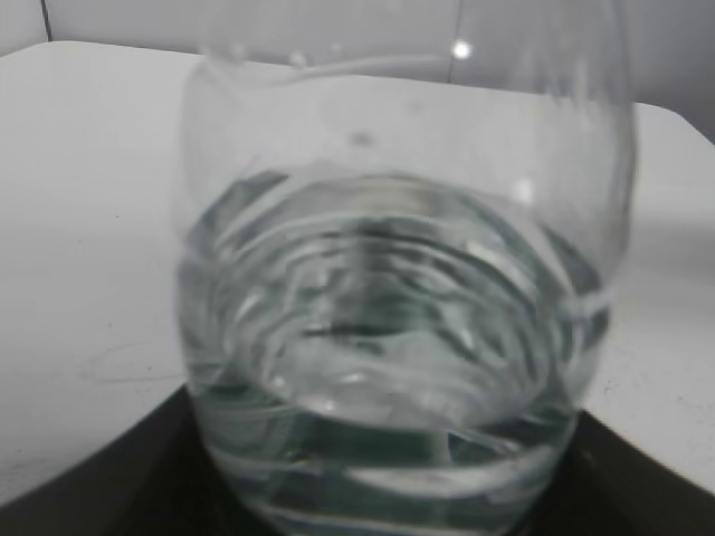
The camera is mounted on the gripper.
How far off is the spot at x=494, y=47 from whoever took this picture (metres)?
0.415
Would the spot at x=22, y=160 be farther from the viewpoint than the spot at x=21, y=63?
No.
Which of the spot at x=84, y=236 or the spot at x=163, y=304 is the shorter distance from the camera?
spot at x=163, y=304
Which object has the greater depth, the spot at x=642, y=491 or the spot at x=696, y=46?
spot at x=696, y=46
